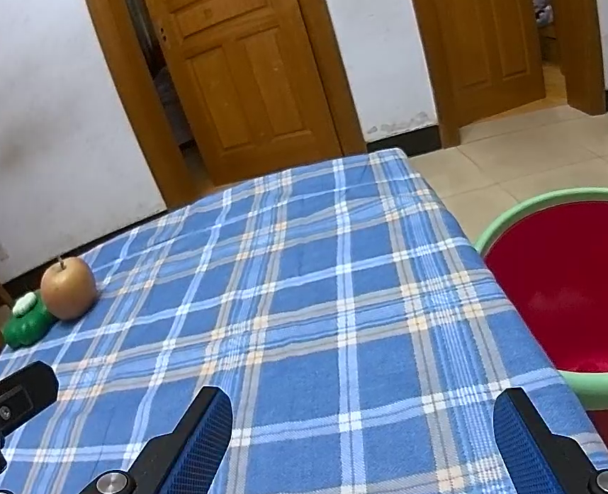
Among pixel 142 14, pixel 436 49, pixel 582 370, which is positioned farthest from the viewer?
pixel 142 14

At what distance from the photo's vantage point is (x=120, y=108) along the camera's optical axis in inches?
70.86

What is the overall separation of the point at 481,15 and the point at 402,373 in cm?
230.4

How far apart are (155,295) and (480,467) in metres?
0.347

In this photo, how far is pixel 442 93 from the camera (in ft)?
6.071

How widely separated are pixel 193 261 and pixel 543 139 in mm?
1843

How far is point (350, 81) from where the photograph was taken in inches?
71.03

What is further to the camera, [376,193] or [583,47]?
[583,47]

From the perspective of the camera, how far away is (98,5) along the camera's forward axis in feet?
5.093

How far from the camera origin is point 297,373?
0.892 ft

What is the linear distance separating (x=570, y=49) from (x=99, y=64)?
2.363m

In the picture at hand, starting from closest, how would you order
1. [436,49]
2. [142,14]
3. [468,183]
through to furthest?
[468,183] → [436,49] → [142,14]

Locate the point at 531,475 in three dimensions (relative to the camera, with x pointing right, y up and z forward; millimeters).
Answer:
(48, -49, 75)

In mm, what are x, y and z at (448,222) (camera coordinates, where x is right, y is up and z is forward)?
(125, 22, 366)

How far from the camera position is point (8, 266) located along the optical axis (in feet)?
7.037

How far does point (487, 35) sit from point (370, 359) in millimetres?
2318

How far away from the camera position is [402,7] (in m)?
1.640

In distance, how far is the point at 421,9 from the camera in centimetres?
165.2

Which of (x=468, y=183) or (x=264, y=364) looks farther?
(x=468, y=183)

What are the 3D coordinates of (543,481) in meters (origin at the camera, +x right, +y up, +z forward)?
(0.047, -0.047, 0.069)

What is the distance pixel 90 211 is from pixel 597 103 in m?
2.680

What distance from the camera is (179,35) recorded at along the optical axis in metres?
2.032

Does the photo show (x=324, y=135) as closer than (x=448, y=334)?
No
